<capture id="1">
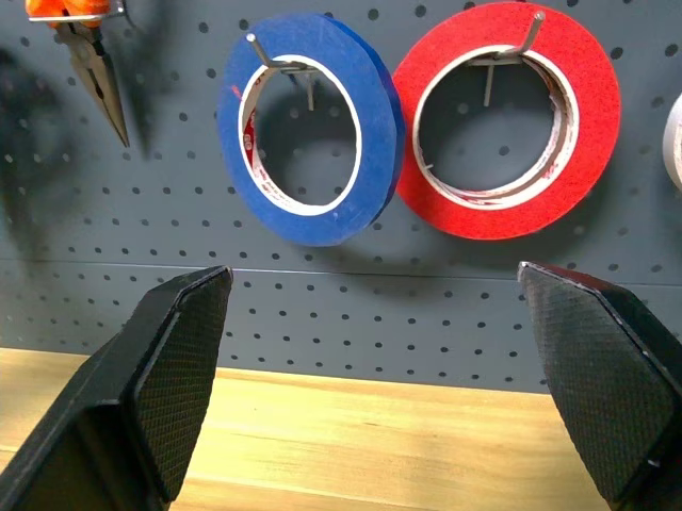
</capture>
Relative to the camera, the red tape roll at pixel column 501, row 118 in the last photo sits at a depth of 0.22 m.
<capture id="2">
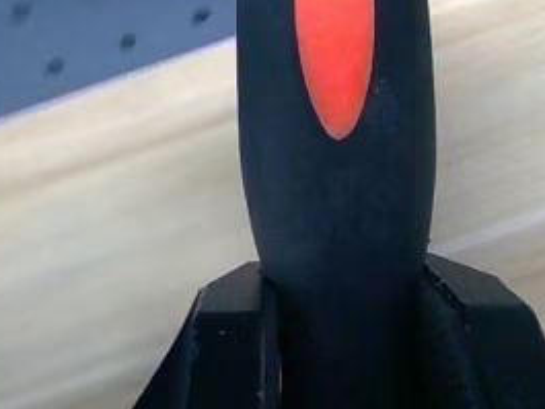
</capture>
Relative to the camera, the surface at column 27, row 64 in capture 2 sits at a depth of 0.28 m.
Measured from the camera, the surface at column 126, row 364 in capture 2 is 0.21 m away.
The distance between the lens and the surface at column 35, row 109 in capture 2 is 0.26 m.
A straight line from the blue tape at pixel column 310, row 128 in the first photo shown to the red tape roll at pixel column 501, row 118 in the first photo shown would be 0.10 m long.
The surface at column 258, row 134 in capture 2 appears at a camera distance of 0.09 m.
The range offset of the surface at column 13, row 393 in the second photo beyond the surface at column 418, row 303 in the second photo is 0.13 m.
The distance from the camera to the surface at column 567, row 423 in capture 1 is 0.08 m.
